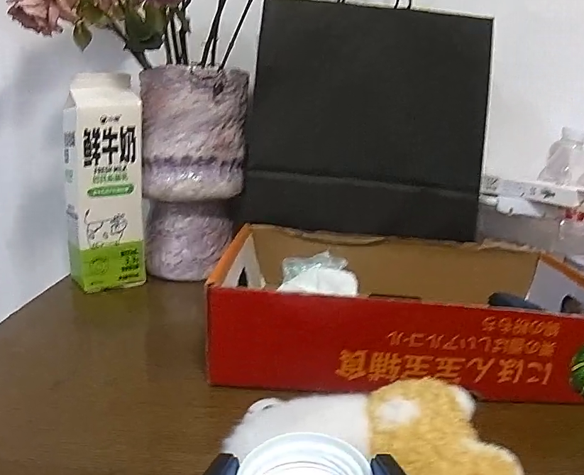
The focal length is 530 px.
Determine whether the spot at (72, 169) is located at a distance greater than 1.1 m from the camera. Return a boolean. false
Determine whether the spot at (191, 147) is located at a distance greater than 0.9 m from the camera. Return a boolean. false
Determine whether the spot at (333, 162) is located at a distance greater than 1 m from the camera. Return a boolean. false
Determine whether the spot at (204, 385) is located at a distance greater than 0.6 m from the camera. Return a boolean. false
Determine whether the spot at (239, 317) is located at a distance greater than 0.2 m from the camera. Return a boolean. true
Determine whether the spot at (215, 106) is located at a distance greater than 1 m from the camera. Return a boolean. false
